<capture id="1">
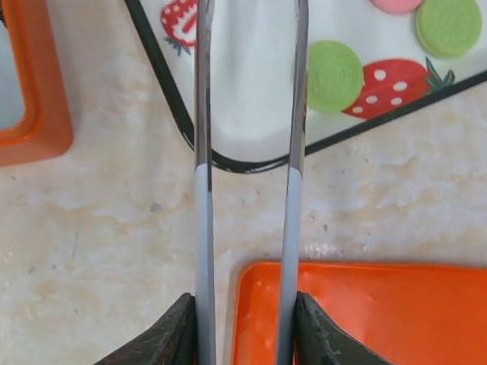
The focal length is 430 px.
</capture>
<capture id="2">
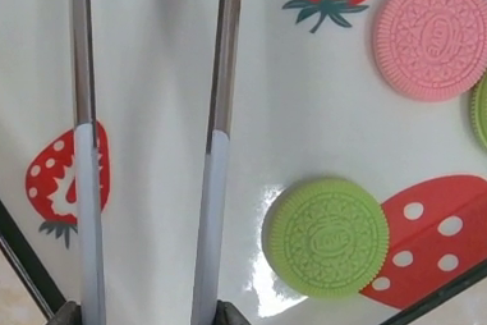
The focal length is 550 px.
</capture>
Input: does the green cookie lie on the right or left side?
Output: right
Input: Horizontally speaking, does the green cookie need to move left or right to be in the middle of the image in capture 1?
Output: left
